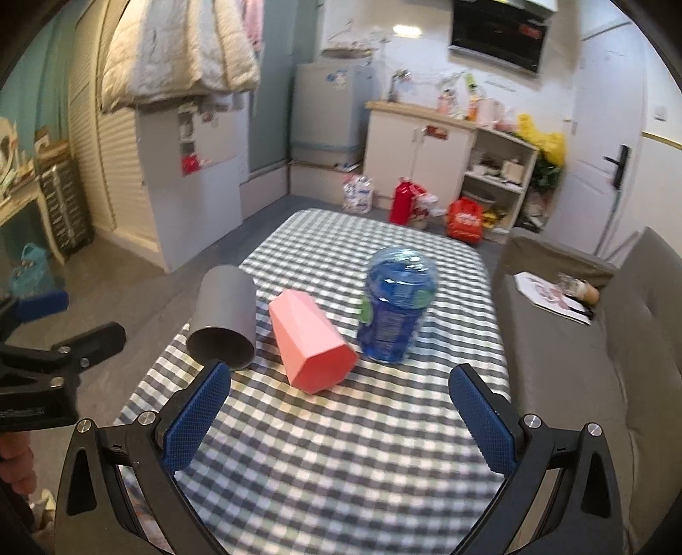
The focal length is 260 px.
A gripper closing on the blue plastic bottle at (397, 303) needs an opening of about six centimetres.
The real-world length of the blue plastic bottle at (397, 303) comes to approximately twelve centimetres.
